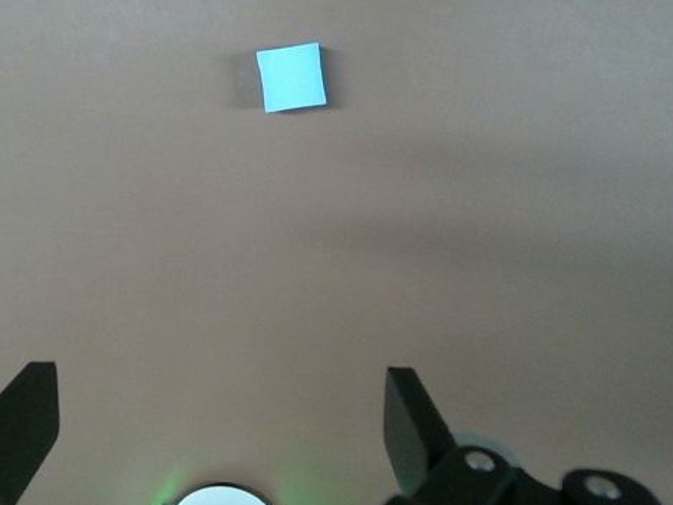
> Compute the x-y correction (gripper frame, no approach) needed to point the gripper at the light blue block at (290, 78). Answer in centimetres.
Right by 4.3 cm, up by 13.7 cm.
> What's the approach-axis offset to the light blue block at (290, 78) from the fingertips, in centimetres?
Approx. 39.9 cm.
